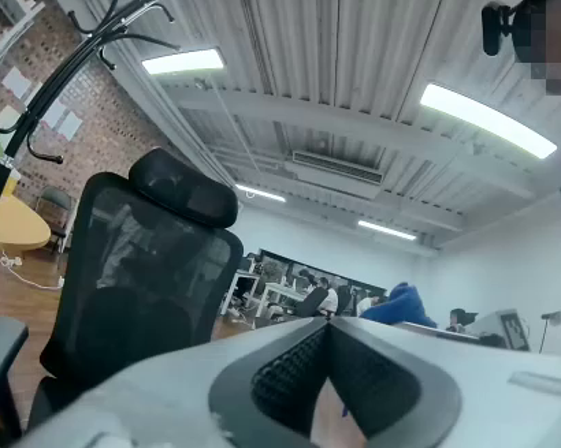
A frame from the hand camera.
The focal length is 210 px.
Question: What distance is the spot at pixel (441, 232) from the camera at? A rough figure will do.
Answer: about 329 cm

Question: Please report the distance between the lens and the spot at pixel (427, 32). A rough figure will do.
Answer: about 90 cm

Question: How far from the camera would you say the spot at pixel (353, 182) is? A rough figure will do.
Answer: about 270 cm

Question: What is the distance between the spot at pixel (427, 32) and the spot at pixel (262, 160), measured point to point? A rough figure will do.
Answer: about 291 cm

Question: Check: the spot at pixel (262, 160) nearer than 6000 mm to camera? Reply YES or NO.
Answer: YES

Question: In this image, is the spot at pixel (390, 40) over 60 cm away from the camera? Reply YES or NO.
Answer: YES

